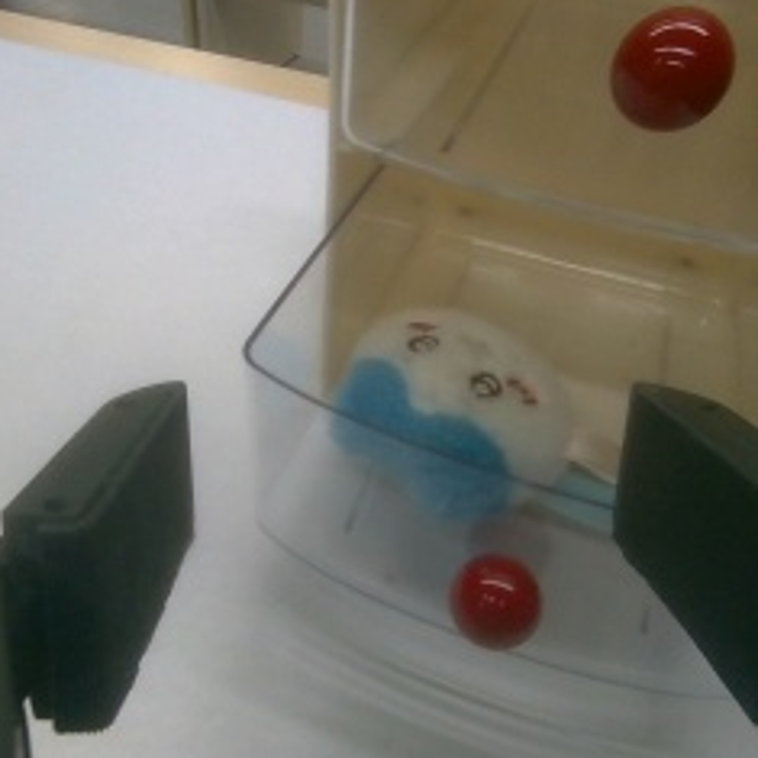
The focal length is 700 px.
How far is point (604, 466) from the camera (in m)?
0.181
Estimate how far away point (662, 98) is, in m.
0.104
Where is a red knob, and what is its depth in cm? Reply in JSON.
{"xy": [672, 69], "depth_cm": 10.2}
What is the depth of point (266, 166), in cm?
36.3
